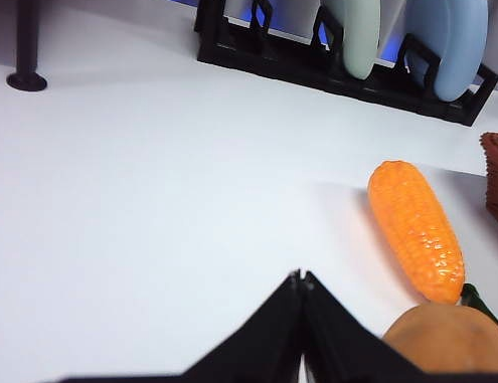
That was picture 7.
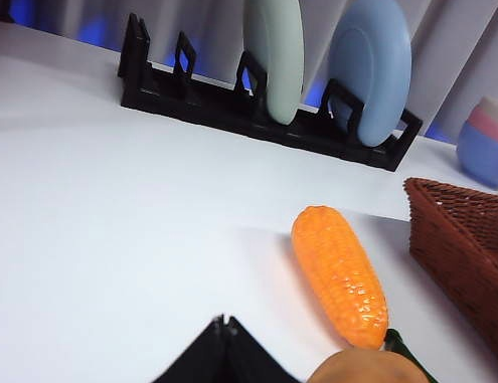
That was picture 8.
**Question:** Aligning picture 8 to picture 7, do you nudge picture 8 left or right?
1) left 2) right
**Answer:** 2

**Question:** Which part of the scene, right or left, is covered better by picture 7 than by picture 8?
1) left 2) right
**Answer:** 1

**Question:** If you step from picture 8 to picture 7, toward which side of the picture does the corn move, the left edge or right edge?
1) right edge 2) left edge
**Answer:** 1

